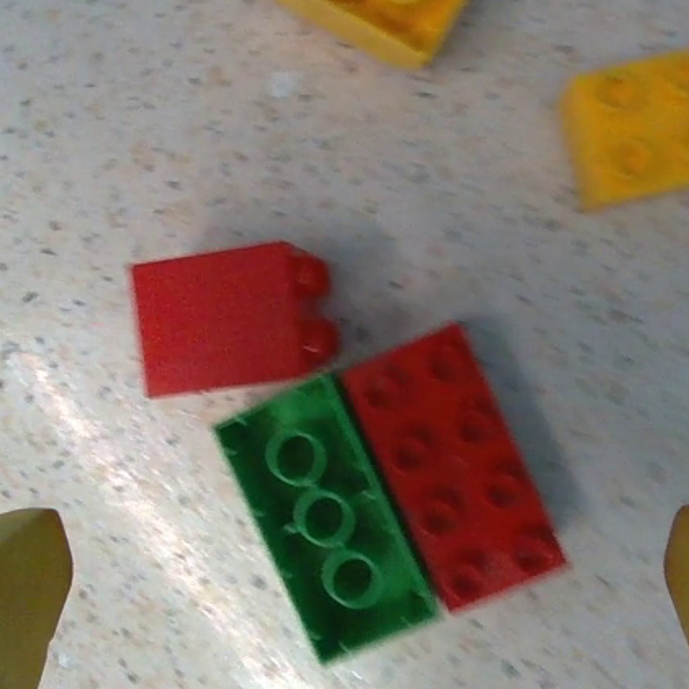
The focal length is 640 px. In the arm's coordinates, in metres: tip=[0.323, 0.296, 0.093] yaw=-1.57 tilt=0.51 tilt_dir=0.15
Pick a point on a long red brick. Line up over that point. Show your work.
Long red brick: pixel (452, 460)
Where the gripper would land: (384, 459)
Gap right in the image: about 0.016 m
Gap up in the image: about -0.001 m
Image right, in the arm's axes = (cos(yaw), sin(yaw)) = (cos(-1.57), sin(-1.57)) = (0.001, -1.000)
Image up, in the arm's axes = (-sin(yaw), cos(yaw)) = (1.000, 0.001)
Move = gap right * image right + gap up * image up = 0.016 * (0.001, -1.000) + (-0.001) * (1.000, 0.001) = (-0.001, -0.016) m
Goal = tip + move = (0.323, 0.296) + (-0.001, -0.016) = (0.322, 0.280) m
Length of the move = sqrt((-0.001)^2 + (-0.016)^2) = 0.016 m
Already lined up (within 0.02 m)? 0.016 < 0.02, so yes
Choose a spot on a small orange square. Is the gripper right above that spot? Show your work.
Small orange square: pixel (648, 125)
Where the gripper would land: (384, 459)
Gap right in the image: about 0.062 m
Gap up in the image: about 0.078 m
Image right, in the arm's axes = (cos(yaw), sin(yaw)) = (cos(-1.57), sin(-1.57)) = (0.001, -1.000)
Image up, in the arm's axes = (-sin(yaw), cos(yaw)) = (1.000, 0.001)
Move = gap right * image right + gap up * image up = 0.062 * (0.001, -1.000) + 0.078 * (1.000, 0.001) = (0.078, -0.062) m
Goal = tip + move = (0.323, 0.296) + (0.078, -0.062) = (0.401, 0.234) m
Length of the move = sqrt(0.078^2 + (-0.062)^2) = 0.100 m
Lined up (within 0.02 m)? 0.100 >= 0.02, so no
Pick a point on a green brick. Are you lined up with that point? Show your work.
Green brick: pixel (321, 534)
Where the gripper would land: (384, 459)
Gap right in the image: about -0.015 m
Gap up in the image: about -0.019 m
Image right, in the arm's axes = (cos(yaw), sin(yaw)) = (cos(-1.57), sin(-1.57)) = (0.001, -1.000)
Image up, in the arm's axes = (-sin(yaw), cos(yaw)) = (1.000, 0.001)
Move = gap right * image right + gap up * image up = -0.015 * (0.001, -1.000) + (-0.019) * (1.000, 0.001) = (-0.019, 0.015) m
Goal = tip + move = (0.323, 0.296) + (-0.019, 0.015) = (0.304, 0.311) m
Length of the move = sqrt((-0.019)^2 + 0.015^2) = 0.024 m
Lined up (within 0.02 m)? 0.024 >= 0.02, so no
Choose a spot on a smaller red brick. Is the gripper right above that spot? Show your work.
Smaller red brick: pixel (231, 316)
Where the gripper would land: (384, 459)
Gap right in the image: about -0.034 m
Gap up in the image: about 0.034 m
Image right, in the arm's axes = (cos(yaw), sin(yaw)) = (cos(-1.57), sin(-1.57)) = (0.001, -1.000)
Image up, in the arm's axes = (-sin(yaw), cos(yaw)) = (1.000, 0.001)
Move = gap right * image right + gap up * image up = -0.034 * (0.001, -1.000) + 0.034 * (1.000, 0.001) = (0.034, 0.034) m
Goal = tip + move = (0.323, 0.296) + (0.034, 0.034) = (0.357, 0.330) m
Length of the move = sqrt(0.034^2 + 0.034^2) = 0.048 m
Lined up (within 0.02 m)? 0.048 >= 0.02, so no
